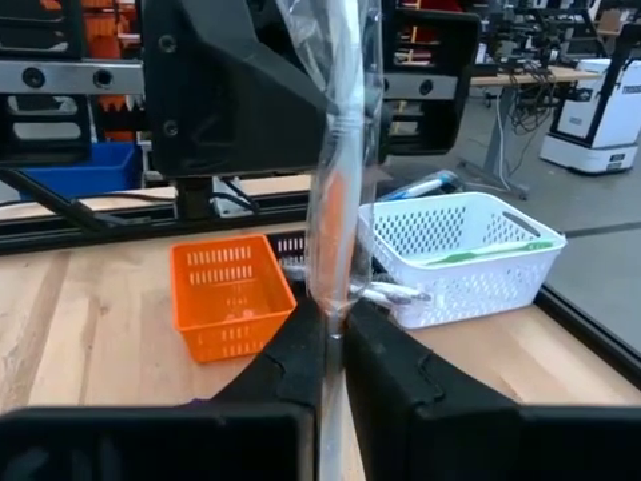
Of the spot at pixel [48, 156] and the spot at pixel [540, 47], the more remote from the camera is the spot at pixel [540, 47].
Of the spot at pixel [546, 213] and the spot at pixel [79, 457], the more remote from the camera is the spot at pixel [546, 213].
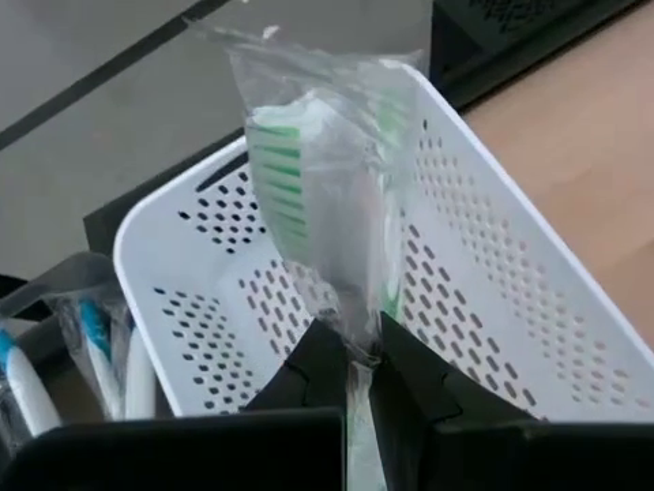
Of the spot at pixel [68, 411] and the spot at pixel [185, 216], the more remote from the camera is the spot at pixel [68, 411].
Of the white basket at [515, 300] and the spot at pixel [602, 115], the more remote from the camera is the spot at pixel [602, 115].
